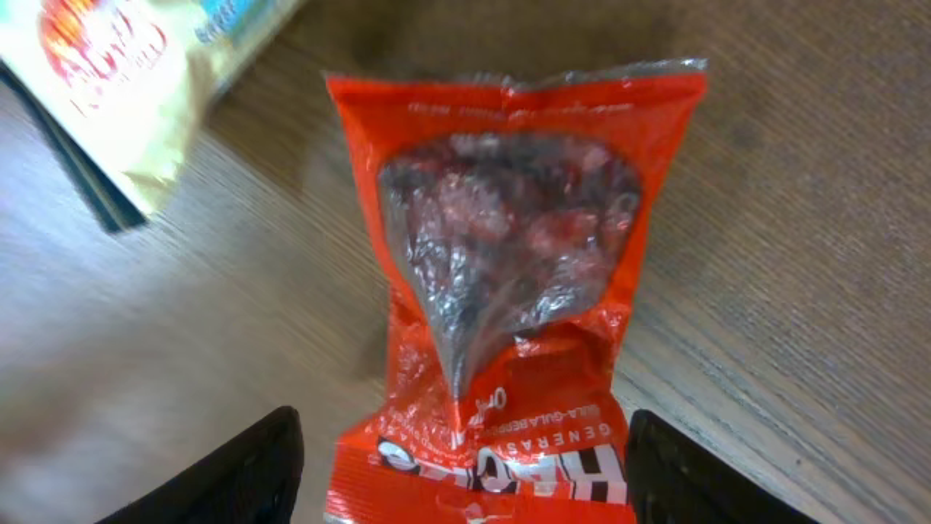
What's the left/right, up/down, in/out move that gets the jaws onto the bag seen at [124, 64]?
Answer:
103 millimetres to the left, 66 millimetres up, 82 millimetres forward
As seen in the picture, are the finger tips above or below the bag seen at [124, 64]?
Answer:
below
